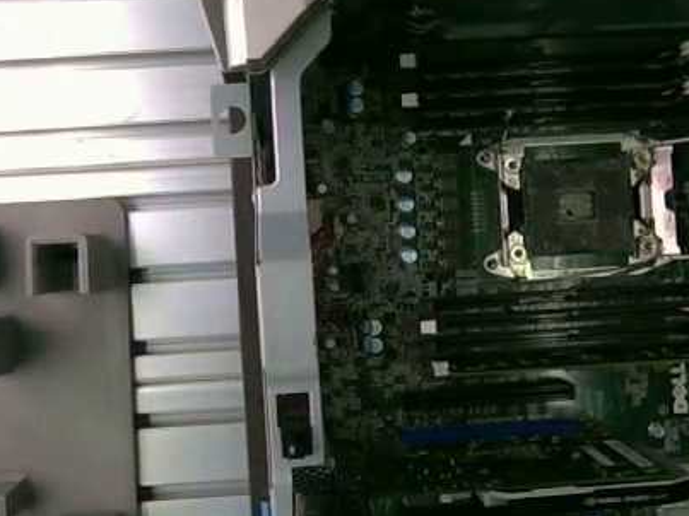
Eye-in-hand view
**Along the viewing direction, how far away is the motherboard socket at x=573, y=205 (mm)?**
approximately 366 millimeters

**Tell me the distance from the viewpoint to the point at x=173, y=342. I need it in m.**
approximately 0.368 meters

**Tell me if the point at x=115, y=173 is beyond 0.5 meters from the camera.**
no

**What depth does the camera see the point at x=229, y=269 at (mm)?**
approximately 371 millimeters

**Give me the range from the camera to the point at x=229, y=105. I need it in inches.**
approximately 8.6 inches

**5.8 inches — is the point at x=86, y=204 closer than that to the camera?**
no

